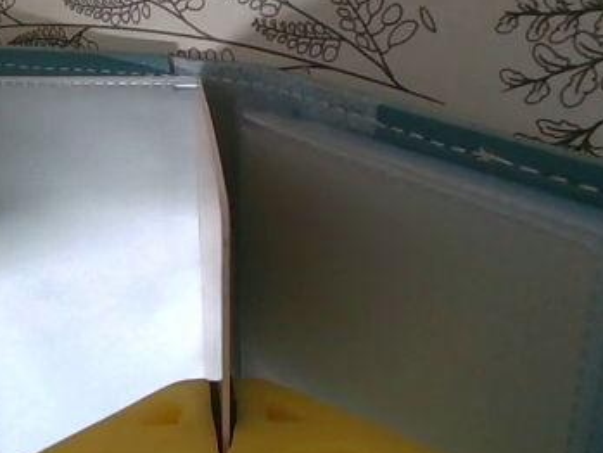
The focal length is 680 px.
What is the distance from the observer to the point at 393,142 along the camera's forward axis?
0.104m

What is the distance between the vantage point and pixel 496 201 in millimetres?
98

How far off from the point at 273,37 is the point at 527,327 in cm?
5.7

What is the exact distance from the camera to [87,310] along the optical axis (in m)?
0.144

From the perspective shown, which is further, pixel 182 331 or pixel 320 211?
pixel 182 331

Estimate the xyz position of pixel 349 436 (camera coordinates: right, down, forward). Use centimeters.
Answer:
(0.5, 2.3, 7.7)

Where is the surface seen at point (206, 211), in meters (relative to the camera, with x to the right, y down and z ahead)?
(-0.017, -0.003, 0.122)

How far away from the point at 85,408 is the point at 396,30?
11.4 cm

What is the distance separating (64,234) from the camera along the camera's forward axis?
137 mm

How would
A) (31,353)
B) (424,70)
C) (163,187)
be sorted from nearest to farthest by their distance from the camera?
(424,70) < (163,187) < (31,353)

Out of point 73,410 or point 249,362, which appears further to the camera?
point 73,410

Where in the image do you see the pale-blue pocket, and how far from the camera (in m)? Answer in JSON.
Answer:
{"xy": [434, 312], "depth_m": 0.108}

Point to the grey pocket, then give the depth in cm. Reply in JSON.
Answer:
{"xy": [71, 261], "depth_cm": 13.9}

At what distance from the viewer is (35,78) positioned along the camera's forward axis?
0.123 meters

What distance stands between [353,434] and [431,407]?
42mm

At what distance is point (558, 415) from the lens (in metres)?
0.105

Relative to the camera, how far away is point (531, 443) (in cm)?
11.0

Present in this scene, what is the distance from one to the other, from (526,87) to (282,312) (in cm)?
5.7

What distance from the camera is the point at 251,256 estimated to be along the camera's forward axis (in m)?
0.123
